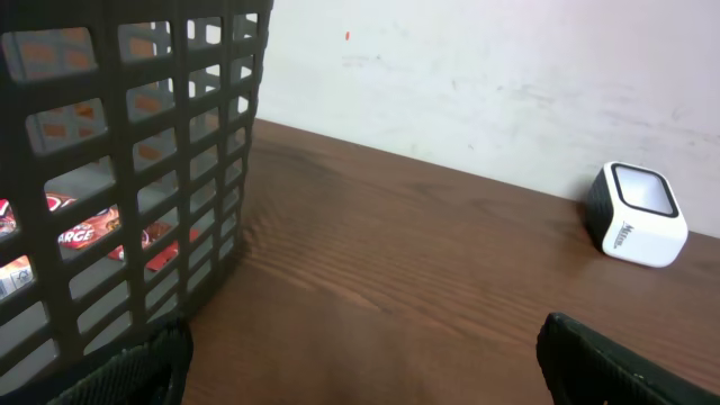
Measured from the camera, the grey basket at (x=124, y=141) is 5.6 in away.
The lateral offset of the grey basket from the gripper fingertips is 3.6 in left.
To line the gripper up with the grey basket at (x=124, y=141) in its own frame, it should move 3.6 in left and 1.2 in up.
